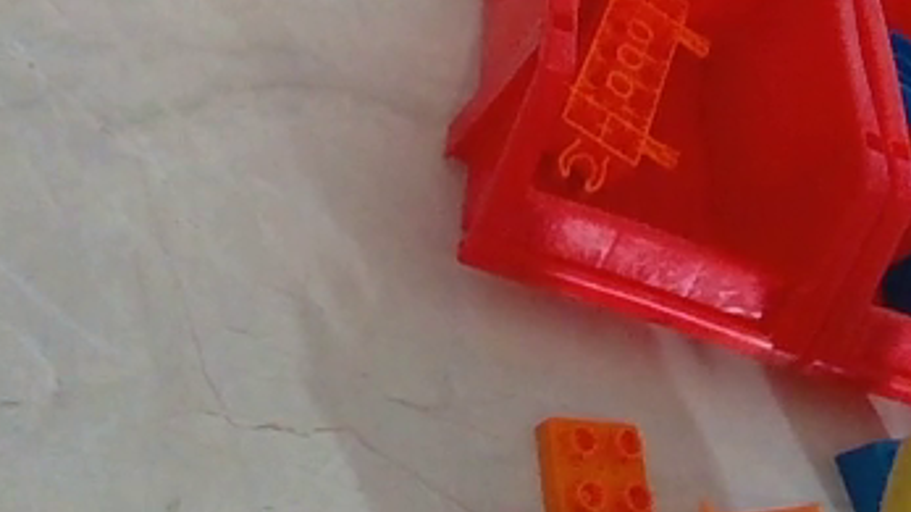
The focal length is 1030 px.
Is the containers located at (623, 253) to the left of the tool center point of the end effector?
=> No
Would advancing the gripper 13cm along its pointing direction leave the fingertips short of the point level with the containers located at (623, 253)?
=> Yes
